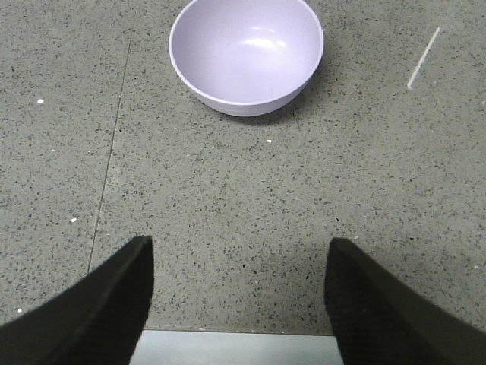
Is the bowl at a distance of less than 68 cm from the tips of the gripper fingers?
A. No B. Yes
B.
